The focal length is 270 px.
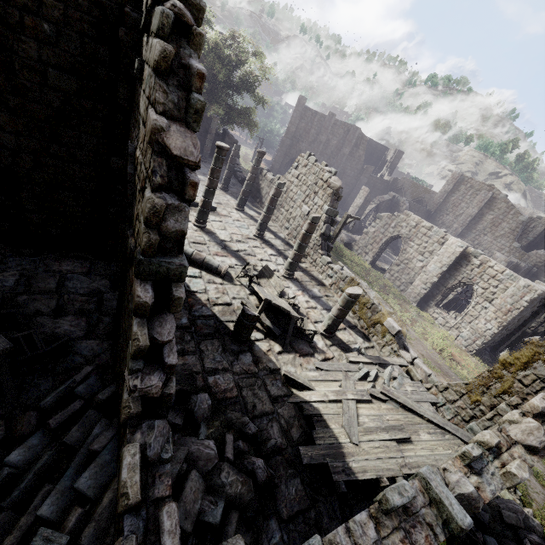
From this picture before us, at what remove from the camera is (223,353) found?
25.4ft

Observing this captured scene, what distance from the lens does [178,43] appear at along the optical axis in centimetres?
438

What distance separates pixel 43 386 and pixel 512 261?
33.8 meters

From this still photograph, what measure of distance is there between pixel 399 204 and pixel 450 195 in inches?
418

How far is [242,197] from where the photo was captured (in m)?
17.5

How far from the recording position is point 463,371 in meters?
16.1

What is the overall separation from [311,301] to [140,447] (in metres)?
9.43

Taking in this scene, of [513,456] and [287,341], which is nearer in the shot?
[513,456]

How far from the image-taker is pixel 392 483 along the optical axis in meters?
6.72

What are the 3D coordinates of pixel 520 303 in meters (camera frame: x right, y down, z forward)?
(15.32, 1.92, 16.81)

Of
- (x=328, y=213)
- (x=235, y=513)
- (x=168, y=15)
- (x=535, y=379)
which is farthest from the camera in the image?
(x=328, y=213)

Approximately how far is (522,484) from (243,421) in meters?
11.9

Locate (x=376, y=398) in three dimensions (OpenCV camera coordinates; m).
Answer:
(3.10, 3.75, 8.09)

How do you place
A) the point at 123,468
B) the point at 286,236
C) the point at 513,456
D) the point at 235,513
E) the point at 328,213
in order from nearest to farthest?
the point at 123,468
the point at 235,513
the point at 513,456
the point at 328,213
the point at 286,236

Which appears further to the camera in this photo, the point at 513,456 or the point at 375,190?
the point at 375,190

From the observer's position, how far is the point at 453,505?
13.8 feet

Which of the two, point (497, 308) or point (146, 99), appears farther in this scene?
point (497, 308)

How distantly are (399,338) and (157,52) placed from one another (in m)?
11.4

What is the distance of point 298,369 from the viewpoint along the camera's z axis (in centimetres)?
858

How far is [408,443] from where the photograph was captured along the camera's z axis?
22.6 feet

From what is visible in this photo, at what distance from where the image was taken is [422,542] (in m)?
3.83

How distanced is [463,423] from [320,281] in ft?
26.0

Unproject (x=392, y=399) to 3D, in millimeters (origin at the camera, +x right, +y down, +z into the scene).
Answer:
(3544, 3745, 8016)
